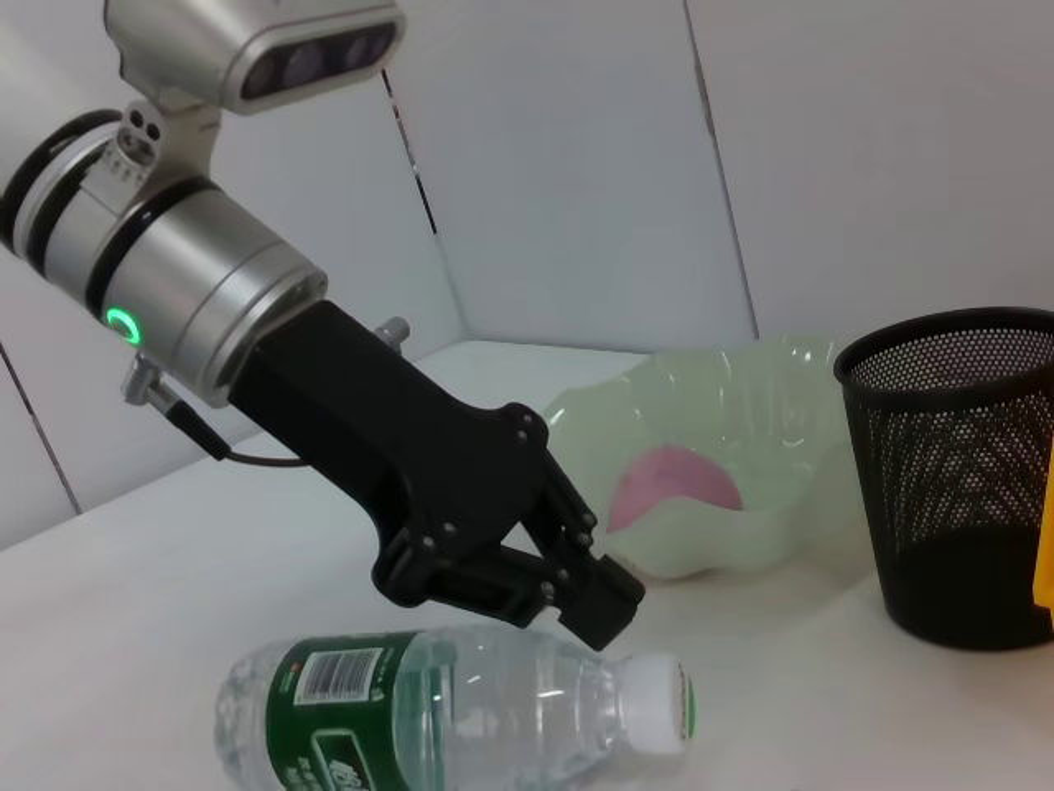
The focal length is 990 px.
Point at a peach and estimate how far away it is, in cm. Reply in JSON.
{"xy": [672, 483], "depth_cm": 46.6}
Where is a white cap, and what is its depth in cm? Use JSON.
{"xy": [664, 702], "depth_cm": 32.2}
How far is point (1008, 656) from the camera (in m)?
0.358
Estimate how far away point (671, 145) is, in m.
0.703
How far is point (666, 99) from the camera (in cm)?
68.8
